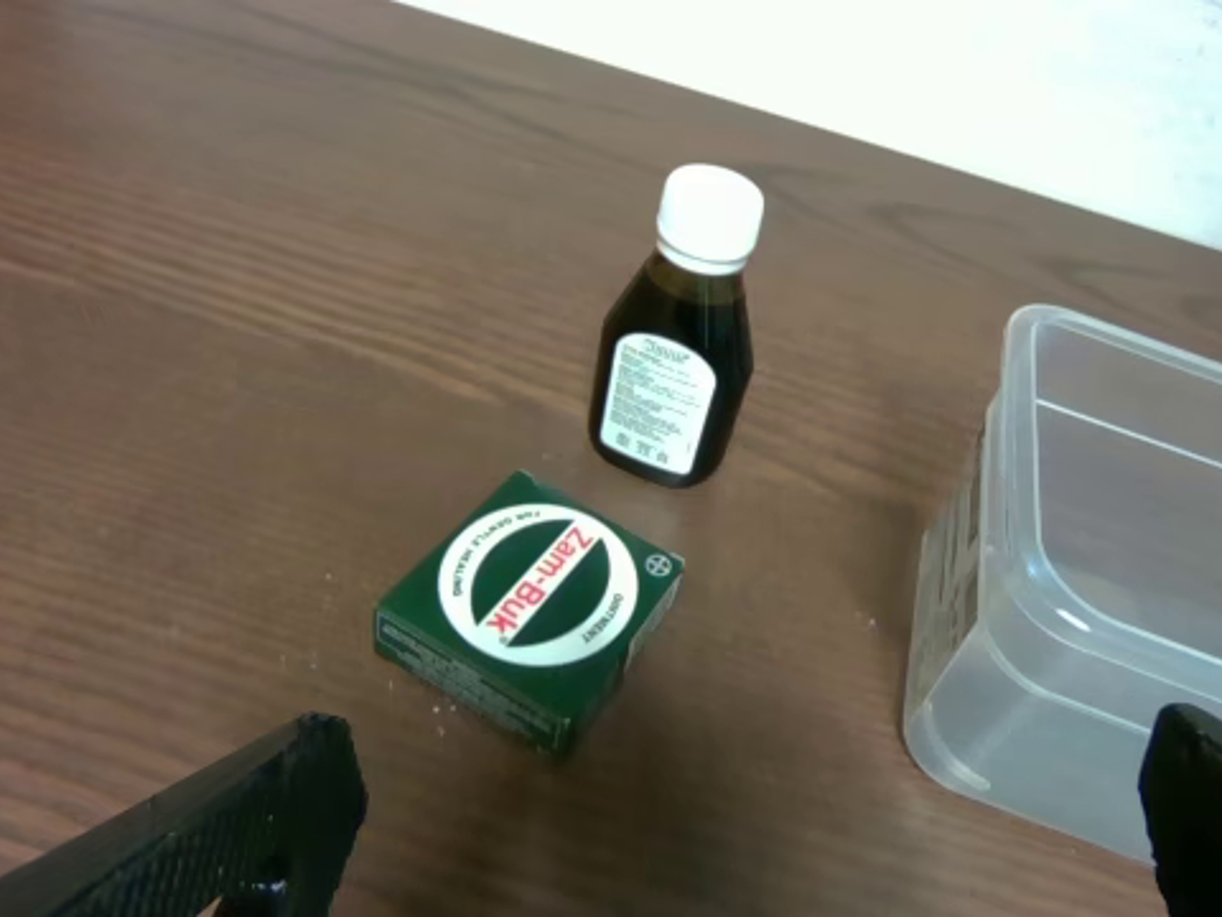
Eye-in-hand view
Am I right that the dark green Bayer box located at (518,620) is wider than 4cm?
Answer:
Yes.
